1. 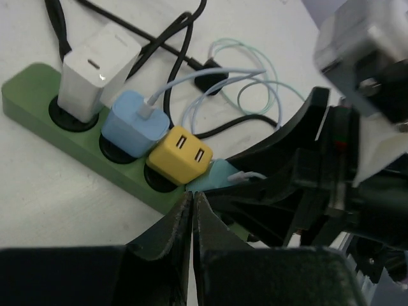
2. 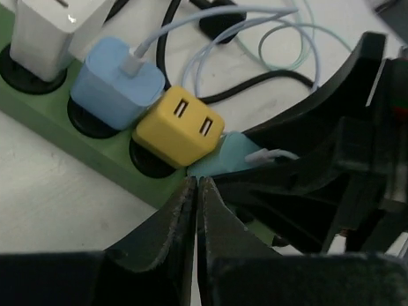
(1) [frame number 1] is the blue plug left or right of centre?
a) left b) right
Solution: a
